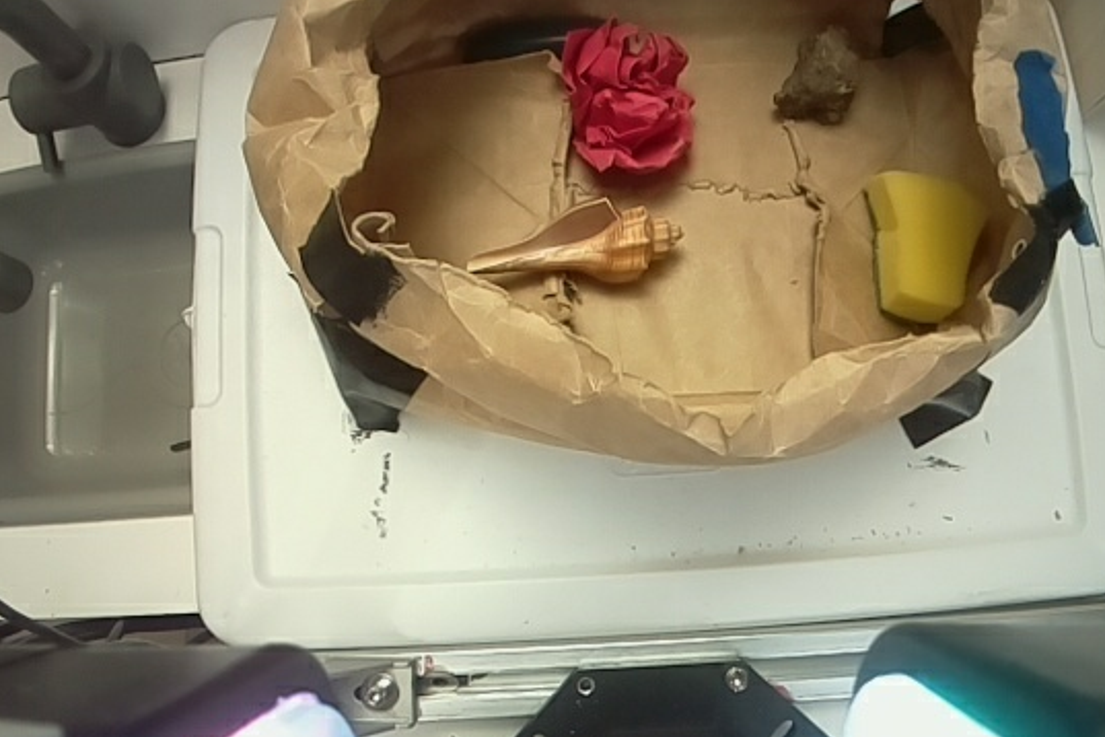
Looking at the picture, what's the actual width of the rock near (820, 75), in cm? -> 2.7 centimetres
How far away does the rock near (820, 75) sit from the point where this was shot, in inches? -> 10.7 inches
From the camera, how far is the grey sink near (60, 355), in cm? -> 34.8 centimetres
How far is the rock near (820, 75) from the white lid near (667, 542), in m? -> 0.203 metres
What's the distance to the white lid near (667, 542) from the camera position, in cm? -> 27.8 centimetres
